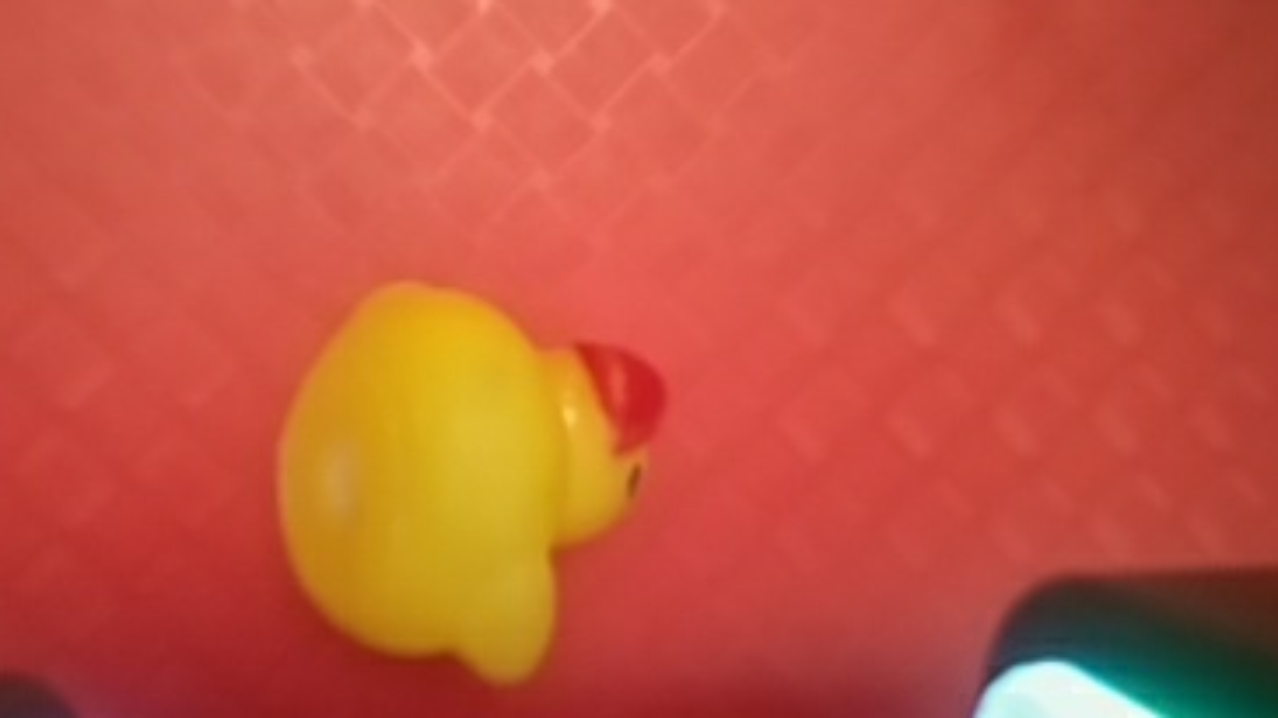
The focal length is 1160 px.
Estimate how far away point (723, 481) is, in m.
0.116
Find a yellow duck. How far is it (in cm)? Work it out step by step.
Location: (432, 513)
Opposite edges: (386, 654), (513, 320)
Size in the image = √((513 − 386)² + (654 − 320)²) = 357 px
Physical size ≈ 3.0 cm
Distance = focal length × physical size / size in the image = 1160 × 3.0 / 357 = 9.7 cm
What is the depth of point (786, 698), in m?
0.118
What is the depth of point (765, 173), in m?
0.116
